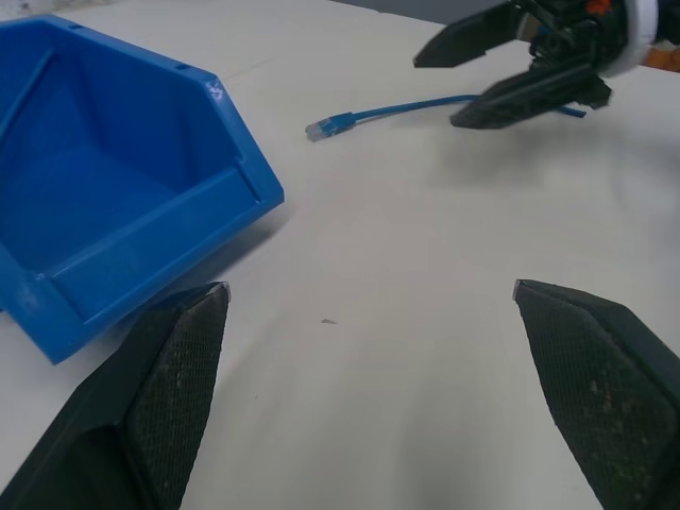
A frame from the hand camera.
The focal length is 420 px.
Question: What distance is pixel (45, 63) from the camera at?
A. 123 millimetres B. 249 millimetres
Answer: B

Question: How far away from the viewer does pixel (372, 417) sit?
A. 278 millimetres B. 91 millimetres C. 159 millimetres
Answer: C

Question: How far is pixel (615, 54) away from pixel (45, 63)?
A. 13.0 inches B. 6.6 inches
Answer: A

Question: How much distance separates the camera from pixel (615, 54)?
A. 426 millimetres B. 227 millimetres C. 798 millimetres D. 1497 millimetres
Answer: B

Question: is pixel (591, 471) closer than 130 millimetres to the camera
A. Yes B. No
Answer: A

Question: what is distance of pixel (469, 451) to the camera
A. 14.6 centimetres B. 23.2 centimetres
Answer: A

